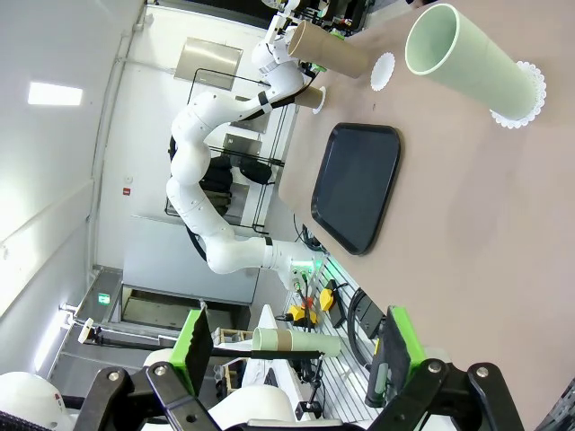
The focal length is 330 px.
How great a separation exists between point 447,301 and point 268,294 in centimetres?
371.6

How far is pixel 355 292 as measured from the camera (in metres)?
0.861

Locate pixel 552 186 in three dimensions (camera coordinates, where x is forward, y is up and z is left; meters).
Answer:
(0.272, 0.044, -0.288)

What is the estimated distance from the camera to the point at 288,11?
2.766m

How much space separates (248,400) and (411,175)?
17.43 inches

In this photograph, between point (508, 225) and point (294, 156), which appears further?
point (294, 156)

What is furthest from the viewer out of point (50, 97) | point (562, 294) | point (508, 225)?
point (50, 97)

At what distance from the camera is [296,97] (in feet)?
2.958

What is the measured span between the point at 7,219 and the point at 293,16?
3.162 metres

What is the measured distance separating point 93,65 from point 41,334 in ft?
9.514

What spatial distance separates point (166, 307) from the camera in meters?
5.132

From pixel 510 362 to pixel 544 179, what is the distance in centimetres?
21.0

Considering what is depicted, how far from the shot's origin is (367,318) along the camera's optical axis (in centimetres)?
79.2

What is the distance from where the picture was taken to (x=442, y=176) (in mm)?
454

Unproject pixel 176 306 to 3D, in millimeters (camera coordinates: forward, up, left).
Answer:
(5160, -1362, 1915)

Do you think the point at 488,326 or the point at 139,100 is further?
the point at 139,100

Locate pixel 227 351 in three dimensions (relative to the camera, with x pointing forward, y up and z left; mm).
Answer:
(771, -317, 157)

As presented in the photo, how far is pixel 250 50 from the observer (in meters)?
4.097

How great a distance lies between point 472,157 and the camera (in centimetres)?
39.8

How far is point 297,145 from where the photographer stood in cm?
116.1

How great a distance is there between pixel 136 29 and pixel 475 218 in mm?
4735

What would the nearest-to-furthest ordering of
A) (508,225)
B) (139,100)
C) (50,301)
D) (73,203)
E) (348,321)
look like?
(508,225) < (348,321) < (50,301) < (73,203) < (139,100)

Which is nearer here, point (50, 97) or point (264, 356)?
point (264, 356)
